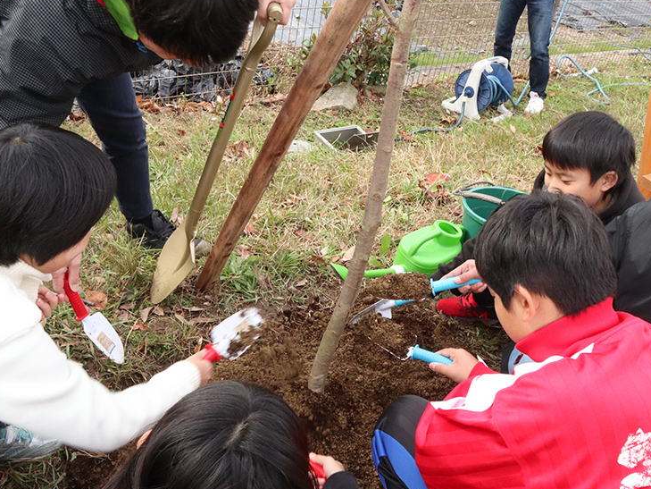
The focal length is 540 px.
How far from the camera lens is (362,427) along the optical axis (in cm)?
197

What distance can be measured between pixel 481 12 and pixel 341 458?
7419mm

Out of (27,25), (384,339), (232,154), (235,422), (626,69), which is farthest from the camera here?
(626,69)

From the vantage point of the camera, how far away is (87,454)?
1.82 metres

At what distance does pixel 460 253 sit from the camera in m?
2.45

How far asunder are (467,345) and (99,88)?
1876mm

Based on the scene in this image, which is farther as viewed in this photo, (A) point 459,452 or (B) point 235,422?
(A) point 459,452

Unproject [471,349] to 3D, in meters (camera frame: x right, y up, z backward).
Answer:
(0.66, -0.48, -2.45)

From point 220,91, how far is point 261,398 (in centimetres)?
388

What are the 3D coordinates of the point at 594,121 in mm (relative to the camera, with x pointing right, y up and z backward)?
(1095, 501, -2213)

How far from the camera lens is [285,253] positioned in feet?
8.92

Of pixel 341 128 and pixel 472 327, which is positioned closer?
pixel 472 327

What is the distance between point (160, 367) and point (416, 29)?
4.96 metres

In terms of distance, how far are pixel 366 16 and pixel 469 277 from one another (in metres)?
3.26

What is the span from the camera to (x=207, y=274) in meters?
2.38

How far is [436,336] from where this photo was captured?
2.43m

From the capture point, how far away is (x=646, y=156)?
2979 mm

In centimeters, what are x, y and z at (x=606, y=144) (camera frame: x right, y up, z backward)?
(111, 39, -214)

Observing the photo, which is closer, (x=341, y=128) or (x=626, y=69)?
(x=341, y=128)

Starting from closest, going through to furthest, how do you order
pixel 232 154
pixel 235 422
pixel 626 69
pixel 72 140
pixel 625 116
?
1. pixel 235 422
2. pixel 72 140
3. pixel 232 154
4. pixel 625 116
5. pixel 626 69

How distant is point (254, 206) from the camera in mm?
2120

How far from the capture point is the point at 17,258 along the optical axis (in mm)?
1132

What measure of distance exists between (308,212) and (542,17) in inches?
137
